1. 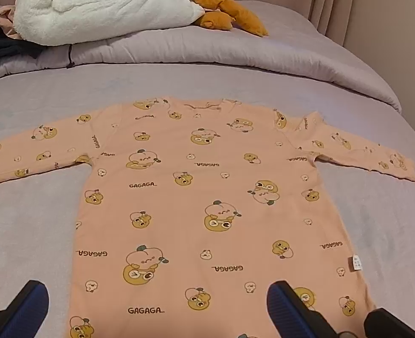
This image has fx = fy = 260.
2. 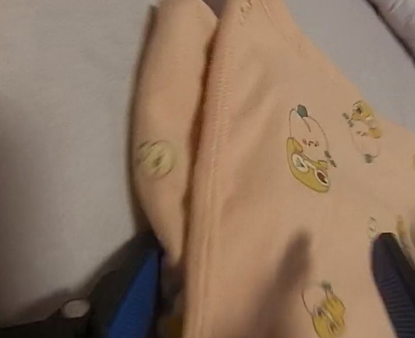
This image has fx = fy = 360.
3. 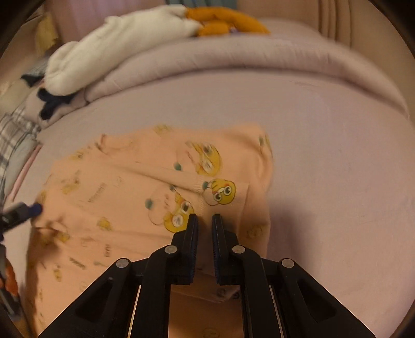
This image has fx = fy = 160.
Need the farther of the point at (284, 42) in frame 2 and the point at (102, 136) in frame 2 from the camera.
The point at (284, 42) in frame 2 is further away.
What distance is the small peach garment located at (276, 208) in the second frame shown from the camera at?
About 159 millimeters from the camera.
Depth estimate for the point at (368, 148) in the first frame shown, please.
The depth is 541 millimeters.
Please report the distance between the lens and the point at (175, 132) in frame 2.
134 millimeters from the camera.
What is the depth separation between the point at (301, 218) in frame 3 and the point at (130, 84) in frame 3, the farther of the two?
The gap is 204 millimeters.
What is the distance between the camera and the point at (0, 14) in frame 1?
Maybe 426 millimeters.
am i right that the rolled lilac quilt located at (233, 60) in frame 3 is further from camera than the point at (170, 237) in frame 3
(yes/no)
yes
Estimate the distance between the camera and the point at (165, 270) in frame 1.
It's 252 millimeters away.
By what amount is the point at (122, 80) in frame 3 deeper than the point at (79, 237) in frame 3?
The gap is 181 millimeters.
